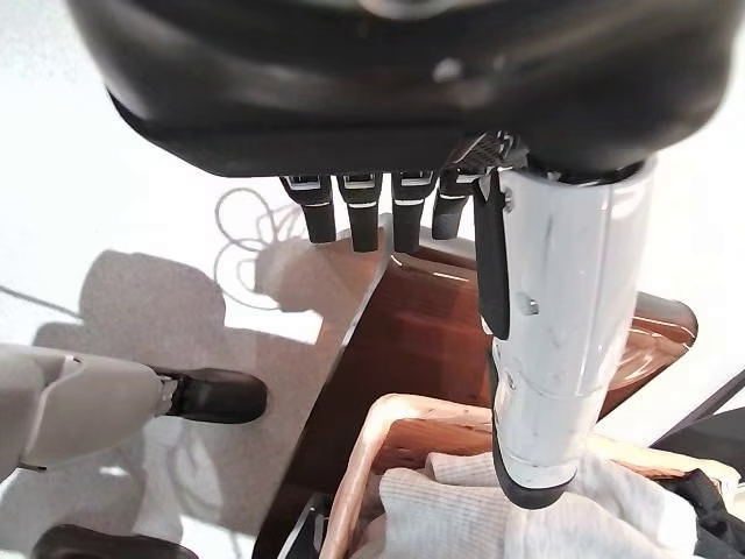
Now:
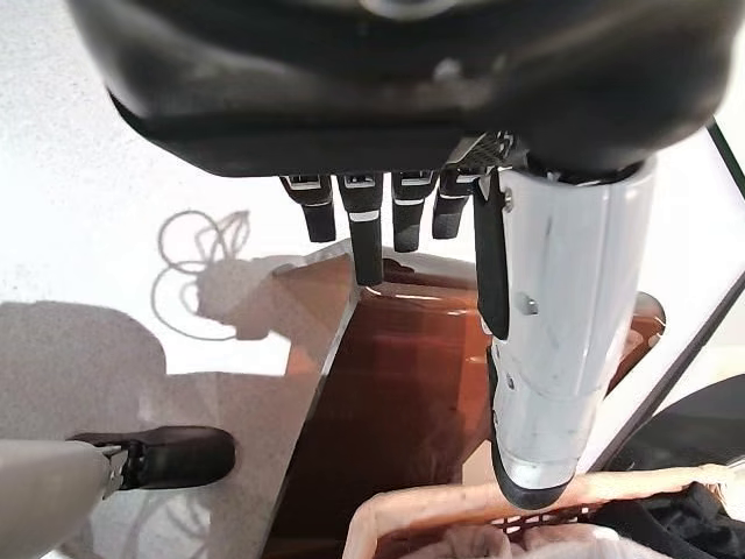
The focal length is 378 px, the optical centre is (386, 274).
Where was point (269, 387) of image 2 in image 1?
[301, 350]
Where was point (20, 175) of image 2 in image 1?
[110, 134]
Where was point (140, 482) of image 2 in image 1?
[184, 410]
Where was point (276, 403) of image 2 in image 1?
[306, 363]
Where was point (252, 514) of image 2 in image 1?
[274, 457]
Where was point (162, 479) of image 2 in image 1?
[202, 411]
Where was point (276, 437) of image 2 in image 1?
[303, 393]
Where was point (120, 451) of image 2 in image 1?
[171, 380]
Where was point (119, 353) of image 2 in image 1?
[177, 299]
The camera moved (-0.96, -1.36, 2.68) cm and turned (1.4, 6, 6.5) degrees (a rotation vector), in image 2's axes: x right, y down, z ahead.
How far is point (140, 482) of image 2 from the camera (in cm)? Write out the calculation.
In image 1: (184, 410)
Lens distortion: small
With the camera's turn undone = (184, 410) rotated by (-1.4, -6, -6.5) degrees = (147, 456)
Shift in y = 456 - 482 = -26 px
Pixels from centre = 456 - 274 = 182 px
Depth = (focal length * move down - pixels from centre * move ahead) / shift = (378 * (-1.36) - 182 * 2.68) / (-26) = (-514.08 - 487.76) / (-26) = -1001.84 / (-26) = 38.5 cm
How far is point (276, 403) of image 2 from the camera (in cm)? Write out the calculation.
In image 1: (306, 363)
Lens distortion: small
With the camera's turn undone = (306, 363) rotated by (-1.4, -6, -6.5) degrees = (275, 386)
Shift in y = 386 - 403 = -17 px
Pixels from centre = 386 - 274 = 112 px
Depth = (focal length * move down - pixels from centre * move ahead) / shift = (378 * (-1.36) - 112 * 2.68) / (-17) = (-514.08 - 300.16) / (-17) = -814.24 / (-17) = 47.9 cm
